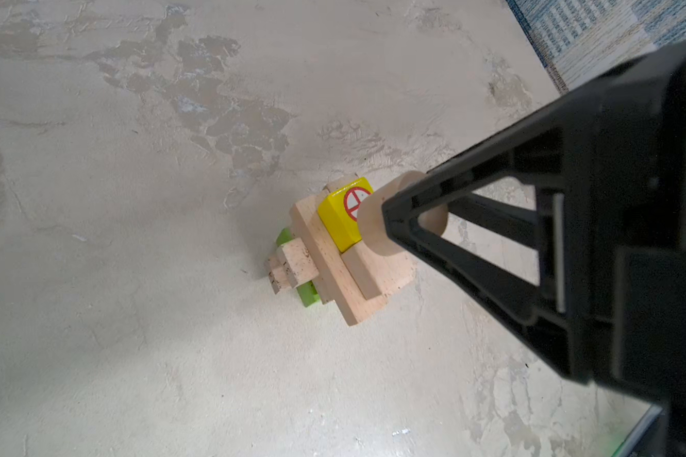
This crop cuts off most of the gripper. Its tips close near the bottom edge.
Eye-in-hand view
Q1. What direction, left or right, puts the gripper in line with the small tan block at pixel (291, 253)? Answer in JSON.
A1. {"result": "left"}

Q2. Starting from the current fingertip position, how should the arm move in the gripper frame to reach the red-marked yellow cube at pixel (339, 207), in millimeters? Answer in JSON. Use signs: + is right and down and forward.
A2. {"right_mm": 6, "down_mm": -23, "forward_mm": 119}

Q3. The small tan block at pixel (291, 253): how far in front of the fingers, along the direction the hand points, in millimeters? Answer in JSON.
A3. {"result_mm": 126}

